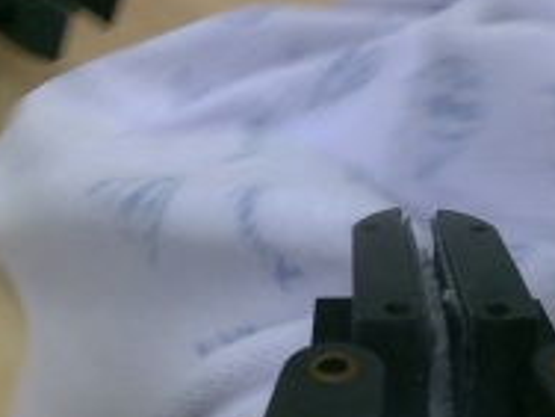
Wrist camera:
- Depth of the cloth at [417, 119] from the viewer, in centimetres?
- 17.4 cm
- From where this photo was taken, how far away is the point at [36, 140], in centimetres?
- 22.9 cm
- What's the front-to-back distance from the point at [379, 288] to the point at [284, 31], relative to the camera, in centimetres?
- 16.5 cm
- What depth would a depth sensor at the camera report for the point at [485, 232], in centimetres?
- 10.2 cm
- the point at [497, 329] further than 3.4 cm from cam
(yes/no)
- Yes
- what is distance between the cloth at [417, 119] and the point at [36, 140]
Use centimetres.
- 13.1 cm
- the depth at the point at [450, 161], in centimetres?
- 16.3 cm
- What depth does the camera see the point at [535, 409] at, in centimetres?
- 6.6 cm
